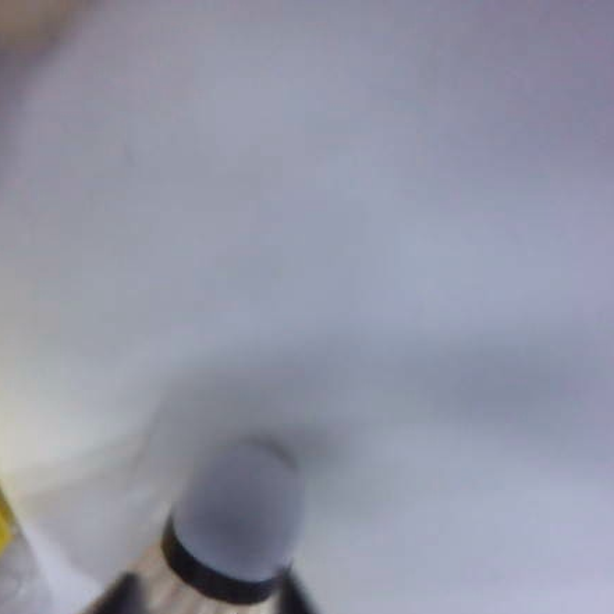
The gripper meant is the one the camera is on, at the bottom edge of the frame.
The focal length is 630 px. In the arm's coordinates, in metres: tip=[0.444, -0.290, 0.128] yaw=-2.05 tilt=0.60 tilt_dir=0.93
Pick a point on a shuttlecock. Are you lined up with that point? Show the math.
Shuttlecock: at (240, 486)
Spot straight below the gripper: (341, 459)
Error right in the picture ≈ -0.022 m
Error up in the picture ≈ -0.014 m
Picture right, in the arm's axes = (cos(yaw), sin(yaw)) = (cos(-2.05), sin(-2.05)) = (-0.461, -0.887)
Picture up, in the arm's axes = (-sin(yaw), cos(yaw)) = (0.887, -0.461)
Move = error right × picture right + error up × picture up = -0.022 × (-0.461, -0.887) + (-0.014) × (0.887, -0.461) = (-0.002, 0.026) m
New position = tip + move = (0.444, -0.290) + (-0.002, 0.026) = (0.442, -0.264) m
Distance to move = √((-0.002)² + 0.026²) = 0.026 m
Lined up (within 0.02 m)? 0.026 ≥ 0.02, so no
